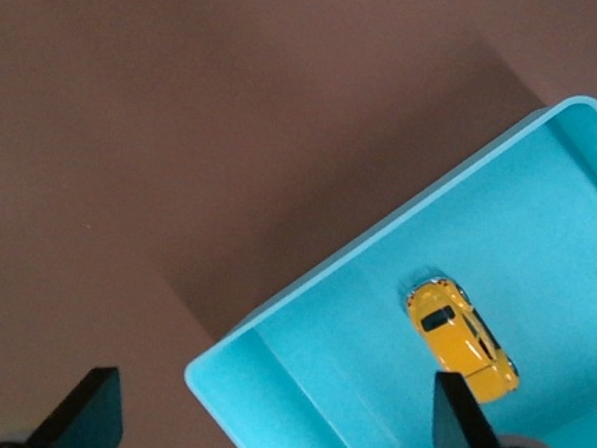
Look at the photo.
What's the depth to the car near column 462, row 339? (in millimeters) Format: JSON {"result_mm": 393}
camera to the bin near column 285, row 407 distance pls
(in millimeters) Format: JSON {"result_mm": 449}
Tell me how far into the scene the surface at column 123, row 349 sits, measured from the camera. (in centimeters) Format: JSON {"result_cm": 51.8}
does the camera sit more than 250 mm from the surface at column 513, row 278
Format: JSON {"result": true}
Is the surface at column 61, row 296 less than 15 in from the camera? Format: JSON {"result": false}
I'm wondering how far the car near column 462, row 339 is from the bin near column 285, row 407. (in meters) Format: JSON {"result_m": 0.156}
